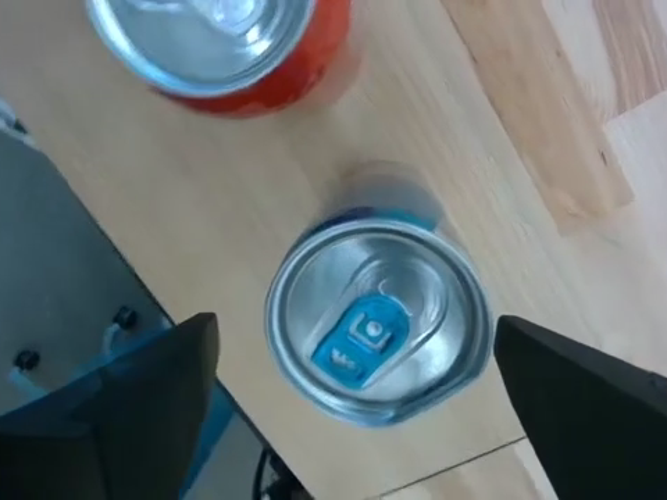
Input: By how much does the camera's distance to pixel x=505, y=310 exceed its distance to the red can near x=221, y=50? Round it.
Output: My estimate is 14 cm.
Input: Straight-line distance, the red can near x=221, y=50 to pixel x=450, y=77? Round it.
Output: Somewhere around 18 cm.
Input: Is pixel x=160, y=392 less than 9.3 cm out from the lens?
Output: Yes
